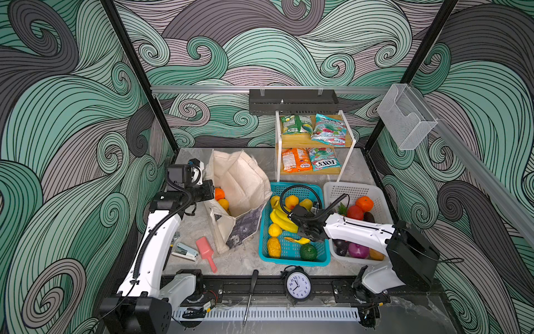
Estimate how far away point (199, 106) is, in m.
1.07
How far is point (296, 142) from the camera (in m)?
0.79
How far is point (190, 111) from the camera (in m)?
1.09
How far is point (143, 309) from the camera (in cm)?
36.2
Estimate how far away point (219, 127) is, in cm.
117.0
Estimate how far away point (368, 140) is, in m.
1.23
